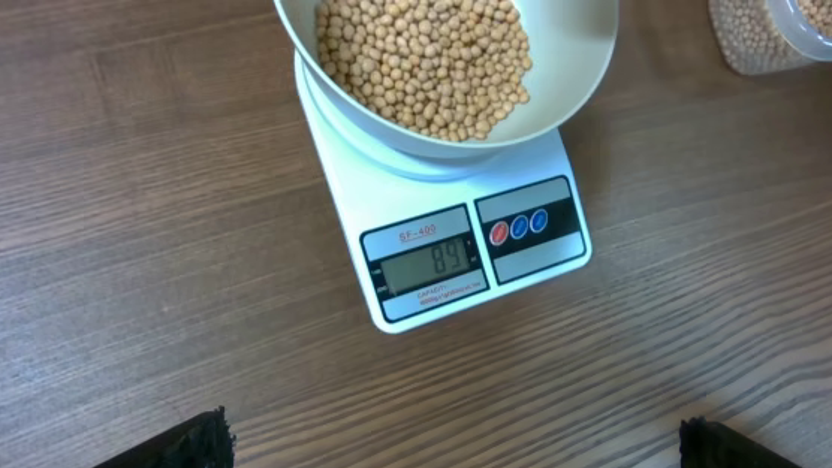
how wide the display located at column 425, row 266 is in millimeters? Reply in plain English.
Maybe 21 millimeters.
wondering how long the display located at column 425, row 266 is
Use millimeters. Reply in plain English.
Somewhere around 52 millimeters.
